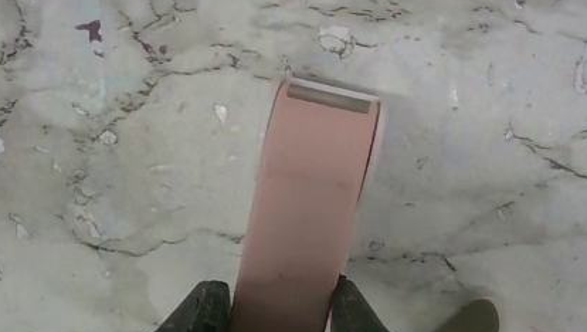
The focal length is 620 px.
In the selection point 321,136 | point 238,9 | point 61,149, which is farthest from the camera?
point 61,149

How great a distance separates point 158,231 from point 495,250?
9.5cm

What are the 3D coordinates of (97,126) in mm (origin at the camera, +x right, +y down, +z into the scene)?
(-53, -10, 169)

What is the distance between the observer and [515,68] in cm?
14.8

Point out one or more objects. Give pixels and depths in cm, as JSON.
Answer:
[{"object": "pink stapler", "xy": [305, 213], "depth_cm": 13.1}]

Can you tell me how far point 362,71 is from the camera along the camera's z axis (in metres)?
0.15

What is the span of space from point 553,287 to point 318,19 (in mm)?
96

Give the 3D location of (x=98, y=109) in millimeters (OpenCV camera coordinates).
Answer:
(-52, -15, 167)

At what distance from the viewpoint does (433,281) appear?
0.559 feet

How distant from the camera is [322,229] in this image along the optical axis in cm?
13.1

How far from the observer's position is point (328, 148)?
0.427 feet

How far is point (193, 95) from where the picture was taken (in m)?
0.16

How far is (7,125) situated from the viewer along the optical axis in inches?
6.81

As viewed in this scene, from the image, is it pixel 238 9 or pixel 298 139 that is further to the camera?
pixel 238 9

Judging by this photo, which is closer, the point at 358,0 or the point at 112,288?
the point at 358,0

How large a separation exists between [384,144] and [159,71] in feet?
0.20

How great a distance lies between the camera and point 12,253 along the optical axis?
18.8 cm

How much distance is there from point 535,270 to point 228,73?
0.10 meters
